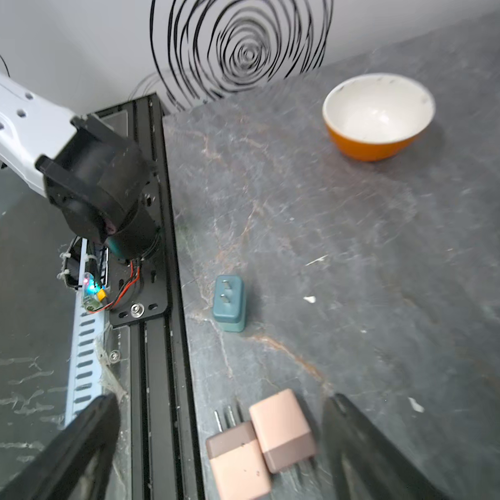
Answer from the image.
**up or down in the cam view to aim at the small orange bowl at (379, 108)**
Up.

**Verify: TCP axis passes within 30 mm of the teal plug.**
No.

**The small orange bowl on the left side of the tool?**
No.

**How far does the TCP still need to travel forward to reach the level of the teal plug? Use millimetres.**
Around 158 mm.

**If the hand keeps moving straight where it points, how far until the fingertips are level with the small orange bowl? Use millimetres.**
Around 341 mm.

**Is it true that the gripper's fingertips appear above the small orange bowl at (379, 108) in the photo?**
No.

